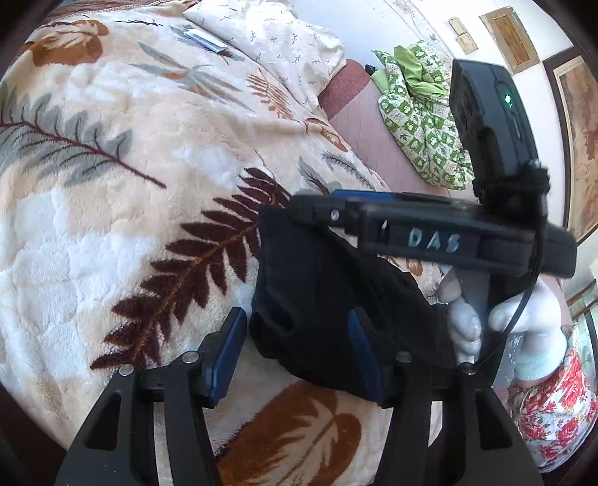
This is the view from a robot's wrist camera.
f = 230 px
Pixel (240, 175) is at a depth of 17.4cm.
Pixel (145, 256) and pixel (240, 175) are 10.7cm apart.
The vector from pixel (269, 196) to pixel (283, 283) has a length of 9.1cm.
The estimated depth of pixel (110, 347) from the camera is 6.6cm.
Pixel (110, 347) lies at a distance from pixel (230, 416) of about 6.9cm.
Seen from the camera, pixel (283, 283) lies at a depth of 13.6cm.
Weighing pixel (145, 256) against pixel (269, 196) for camera distance, the nearer is pixel (145, 256).
Pixel (230, 416) lies at roughly 9.4cm from the camera.
